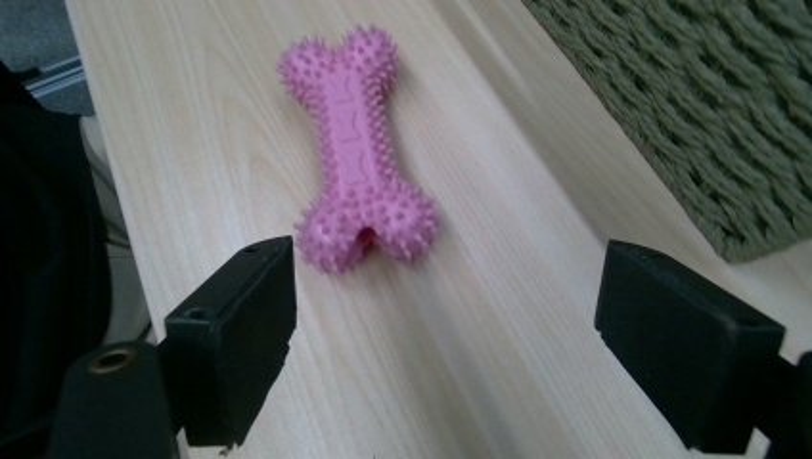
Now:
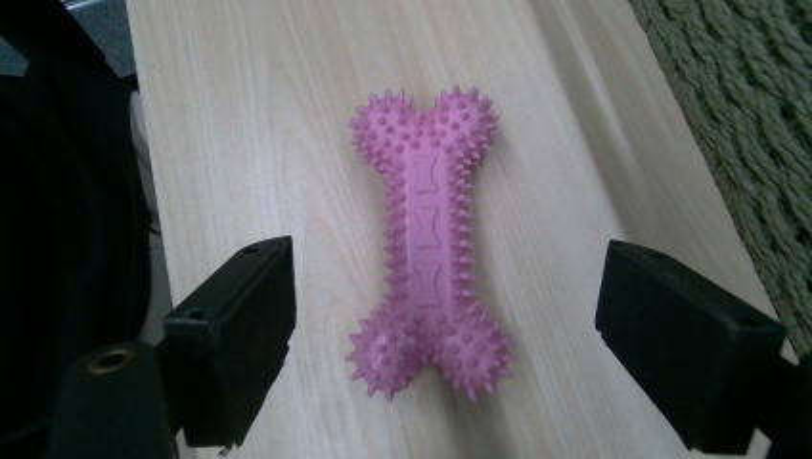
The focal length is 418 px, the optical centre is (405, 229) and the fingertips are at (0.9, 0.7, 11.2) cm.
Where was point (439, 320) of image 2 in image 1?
[367, 190]
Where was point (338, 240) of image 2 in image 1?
[279, 172]
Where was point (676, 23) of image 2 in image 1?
out of view
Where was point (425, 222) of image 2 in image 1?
[346, 122]
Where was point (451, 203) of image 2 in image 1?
[365, 106]
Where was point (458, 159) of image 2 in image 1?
[368, 76]
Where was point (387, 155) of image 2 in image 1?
[309, 82]
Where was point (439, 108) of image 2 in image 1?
[346, 40]
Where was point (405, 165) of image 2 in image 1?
[324, 85]
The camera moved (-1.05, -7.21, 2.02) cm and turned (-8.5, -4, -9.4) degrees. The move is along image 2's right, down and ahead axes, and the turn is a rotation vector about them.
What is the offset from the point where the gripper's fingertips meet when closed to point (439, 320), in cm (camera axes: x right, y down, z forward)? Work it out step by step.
In image 1: (367, 190)
Lens distortion: small
Without the rotation = (367, 190) rotated by (8.5, 4, 9.4) degrees = (408, 123)
Shift in y = 123 - 320 = -197 px
Pixels from centre = 123 - 229 = -106 px
Depth = (focal length * move down - pixels from centre * move ahead) / shift = (418 * (-7.21) - (-106) * 2.02) / (-197) = (-3013.78 - (-214.12)) / (-197) = -2799.66 / (-197) = 14.2 cm
Right of the camera = (x - centre x) * depth / focal length = (439 - 405) * 14.2 / 418 = 1.2 cm
Down from the camera = (y - centre y) * depth / focal length = (320 - 229) * 14.2 / 418 = 3.1 cm
Offset = (right, down, depth) - fingertips = (1.2, 3.1, 14.2) - (0.9, 0.7, 11.2) = (0.3, 2.4, 3.0) cm
If I closed now, would that point be between the fingertips? no
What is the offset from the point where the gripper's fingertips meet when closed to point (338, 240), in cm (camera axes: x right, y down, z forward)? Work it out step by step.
In image 1: (279, 172)
Lens distortion: small
Without the rotation = (279, 172) rotated by (8.5, 4, 9.4) degrees = (323, 91)
Shift in y = 91 - 240 = -149 px
Pixels from centre = 91 - 229 = -138 px
Depth = (focal length * move down - pixels from centre * move ahead) / shift = (418 * (-7.21) - (-138) * 2.02) / (-149) = (-3013.78 - (-278.76)) / (-149) = -2735.02 / (-149) = 18.4 cm
Right of the camera = (x - centre x) * depth / focal length = (338 - 405) * 18.4 / 418 = -2.9 cm
Down from the camera = (y - centre y) * depth / focal length = (240 - 229) * 18.4 / 418 = 0.5 cm
Offset = (right, down, depth) - fingertips = (-2.9, 0.5, 18.4) - (0.9, 0.7, 11.2) = (-3.8, -0.2, 7.2) cm
If I closed now, would that point be between the fingertips? no
